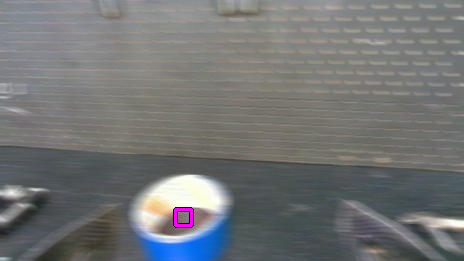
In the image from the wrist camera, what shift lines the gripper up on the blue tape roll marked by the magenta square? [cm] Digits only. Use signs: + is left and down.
[+5.9, +15.0]
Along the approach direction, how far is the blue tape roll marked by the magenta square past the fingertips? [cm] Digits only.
12.8
